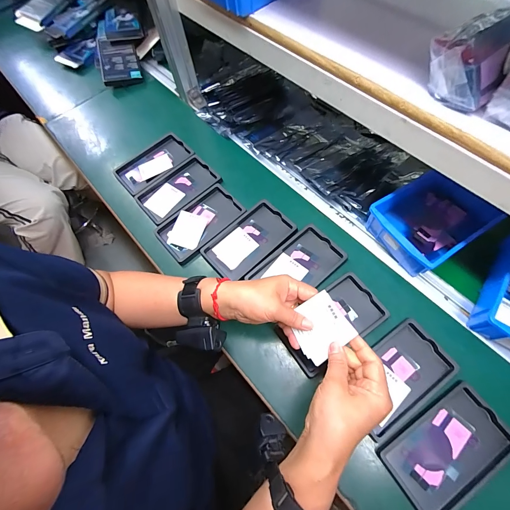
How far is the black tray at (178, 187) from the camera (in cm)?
57.6
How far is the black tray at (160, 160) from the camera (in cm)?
60.8
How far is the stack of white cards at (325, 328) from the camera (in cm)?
34.9
